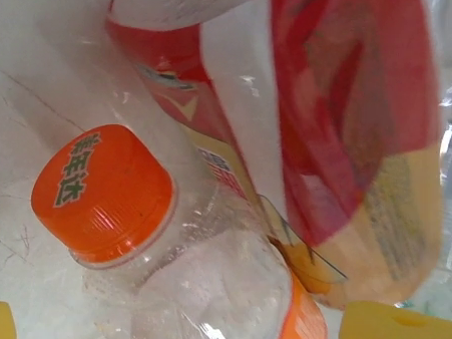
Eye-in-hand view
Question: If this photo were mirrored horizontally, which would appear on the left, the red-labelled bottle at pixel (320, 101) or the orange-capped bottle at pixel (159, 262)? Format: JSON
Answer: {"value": "the red-labelled bottle"}

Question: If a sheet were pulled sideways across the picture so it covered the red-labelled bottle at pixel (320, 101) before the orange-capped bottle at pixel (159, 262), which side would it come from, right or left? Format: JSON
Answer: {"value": "right"}

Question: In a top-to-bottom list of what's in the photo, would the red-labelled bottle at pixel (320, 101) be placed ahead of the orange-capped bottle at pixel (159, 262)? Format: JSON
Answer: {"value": "yes"}

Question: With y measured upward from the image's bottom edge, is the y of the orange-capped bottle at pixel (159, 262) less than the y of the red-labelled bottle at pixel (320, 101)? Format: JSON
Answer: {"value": "yes"}

